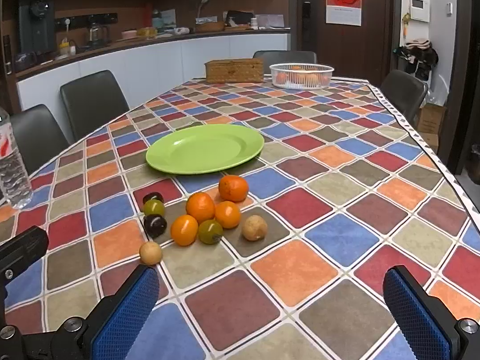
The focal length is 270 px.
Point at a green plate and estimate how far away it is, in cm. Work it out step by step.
Location: (216, 146)
Endpoints: (145, 156), (263, 141)
Size in pixels = √((263 - 145)² + (156 - 141)²) = 119 px
Physical size ≈ 22.0 cm
Depth = focal length × physical size / size in pixels = 270 × 22.0 / 119 = 49.9 cm
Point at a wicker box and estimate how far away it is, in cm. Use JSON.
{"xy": [218, 70], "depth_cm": 111.3}
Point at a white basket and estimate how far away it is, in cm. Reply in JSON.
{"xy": [290, 76], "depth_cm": 95.8}
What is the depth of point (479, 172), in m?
1.686
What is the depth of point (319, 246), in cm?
29.5
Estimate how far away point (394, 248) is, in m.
0.288
